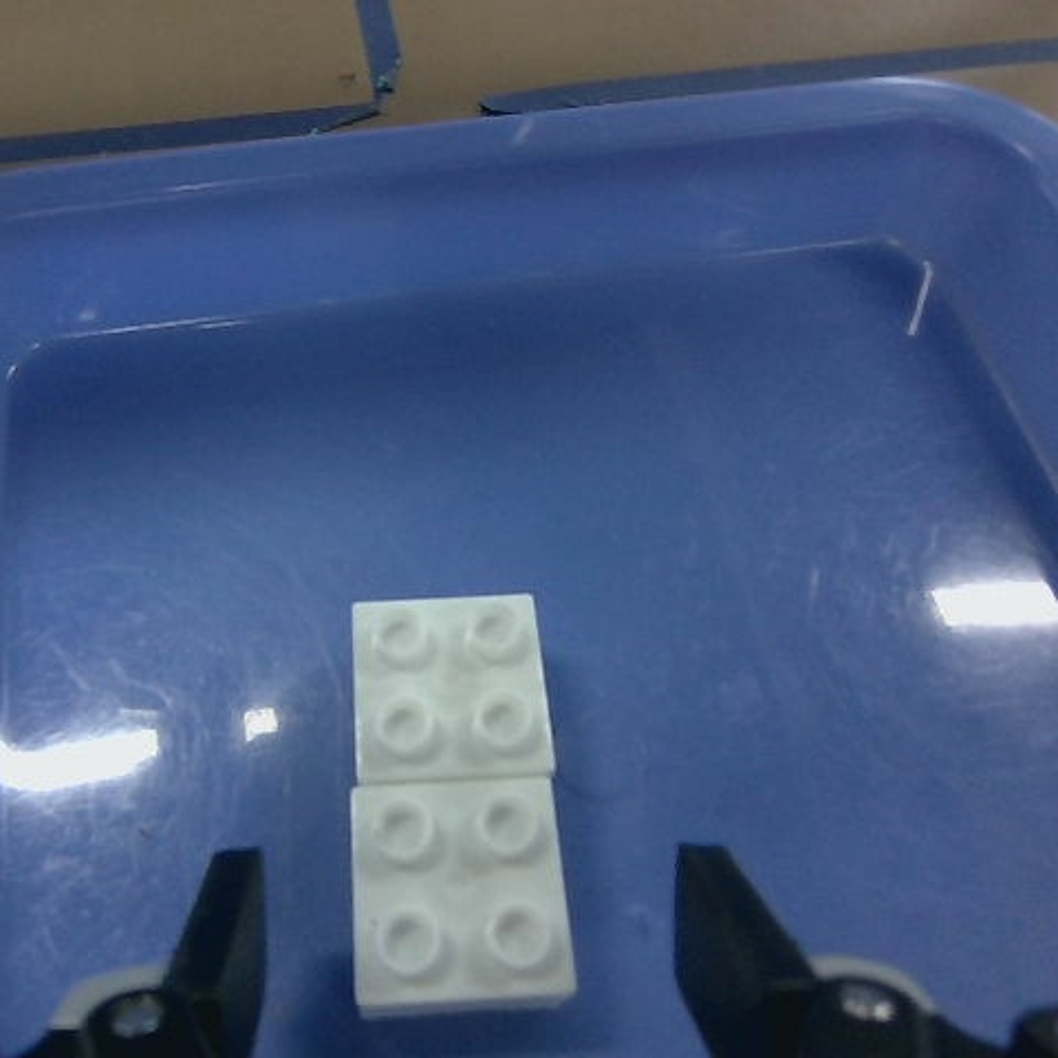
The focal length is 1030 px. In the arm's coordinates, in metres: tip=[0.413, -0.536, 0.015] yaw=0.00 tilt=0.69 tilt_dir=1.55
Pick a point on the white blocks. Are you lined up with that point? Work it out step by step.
White blocks: at (461, 796)
Where the gripper would land, going straight down: (467, 898)
Gap right in the picture ≈ 0.000 m
Gap up in the picture ≈ 0.015 m
Picture right, in the arm's axes = (cos(yaw), sin(yaw)) = (cos(0.00), sin(0.00)) = (1.000, 0.000)
Picture up, in the arm's axes = (-sin(yaw), cos(yaw)) = (0.000, 1.000)
Move = gap right × picture right + gap up × picture up = 0.000 × (1.000, 0.000) + 0.015 × (0.000, 1.000) = (0.000, 0.015) m
Target = tip + move = (0.413, -0.536) + (0.000, 0.015) = (0.413, -0.521) m
Distance to move = √(0.000² + 0.015²) = 0.015 m
Lined up (within 0.02 m)? 0.015 < 0.02, so yes
